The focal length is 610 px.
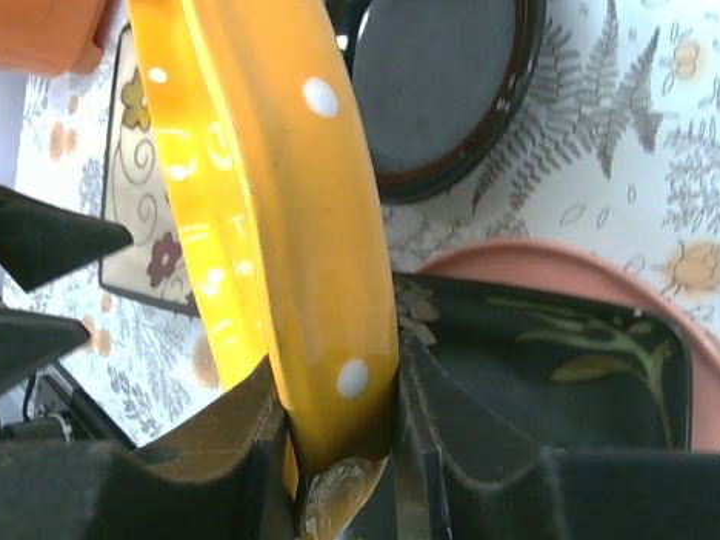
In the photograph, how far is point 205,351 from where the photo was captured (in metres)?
0.457

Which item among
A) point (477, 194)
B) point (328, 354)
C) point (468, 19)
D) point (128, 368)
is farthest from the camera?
point (128, 368)

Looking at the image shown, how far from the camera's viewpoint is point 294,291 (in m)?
0.100

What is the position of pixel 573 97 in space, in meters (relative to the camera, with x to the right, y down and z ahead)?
(0.094, -0.076, 0.264)

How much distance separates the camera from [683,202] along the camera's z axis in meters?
0.234

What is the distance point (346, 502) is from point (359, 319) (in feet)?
0.136

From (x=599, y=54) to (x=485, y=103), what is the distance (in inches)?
2.03

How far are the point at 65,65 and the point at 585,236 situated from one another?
51.6cm

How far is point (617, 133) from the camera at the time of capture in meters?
0.252

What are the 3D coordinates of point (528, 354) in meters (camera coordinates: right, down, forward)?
(0.071, 0.036, 0.256)

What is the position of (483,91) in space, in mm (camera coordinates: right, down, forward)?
(55, -79, 267)

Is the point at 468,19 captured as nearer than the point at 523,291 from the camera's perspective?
No

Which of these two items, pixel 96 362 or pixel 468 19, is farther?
pixel 96 362

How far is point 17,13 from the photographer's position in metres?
0.499

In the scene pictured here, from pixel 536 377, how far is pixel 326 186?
0.596 feet

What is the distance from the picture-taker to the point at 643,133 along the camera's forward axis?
0.244 metres

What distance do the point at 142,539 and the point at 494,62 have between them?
257 millimetres

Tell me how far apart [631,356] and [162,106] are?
0.205m

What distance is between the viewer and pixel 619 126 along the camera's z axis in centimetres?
25.1

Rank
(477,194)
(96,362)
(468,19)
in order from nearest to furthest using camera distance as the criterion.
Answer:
(468,19) < (477,194) < (96,362)

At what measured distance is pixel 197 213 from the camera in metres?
0.253

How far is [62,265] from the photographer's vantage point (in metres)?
0.347

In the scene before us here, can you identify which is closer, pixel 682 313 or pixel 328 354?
pixel 328 354
